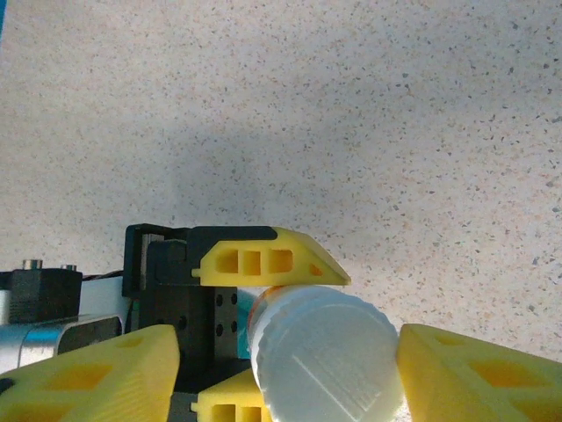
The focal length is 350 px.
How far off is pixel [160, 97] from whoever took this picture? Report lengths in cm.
Approximately 37.9 centimeters.

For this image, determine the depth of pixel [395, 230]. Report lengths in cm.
Approximately 26.9 centimeters.

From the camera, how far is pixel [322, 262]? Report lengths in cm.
Approximately 14.6 centimeters.

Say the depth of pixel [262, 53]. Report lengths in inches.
Approximately 12.9 inches.

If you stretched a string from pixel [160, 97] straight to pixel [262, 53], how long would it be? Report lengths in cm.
Approximately 13.0 centimeters.

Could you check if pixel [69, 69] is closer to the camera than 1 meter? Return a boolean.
True

